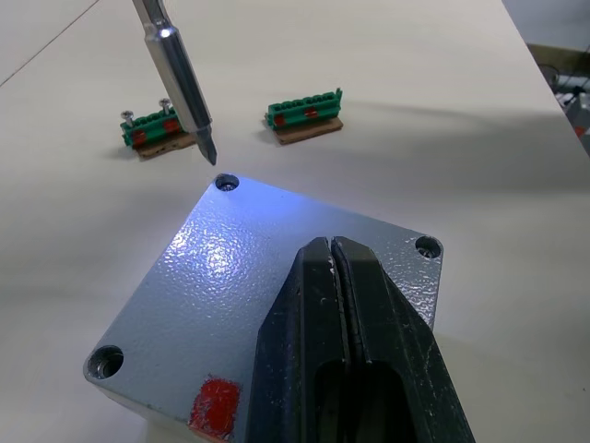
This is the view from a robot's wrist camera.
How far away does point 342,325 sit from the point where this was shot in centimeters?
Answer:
about 6.4 cm
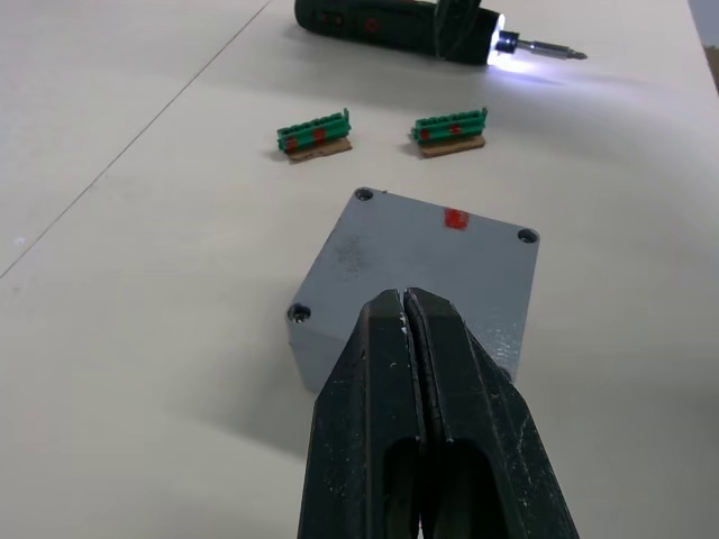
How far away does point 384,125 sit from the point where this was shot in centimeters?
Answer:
about 28.0 cm
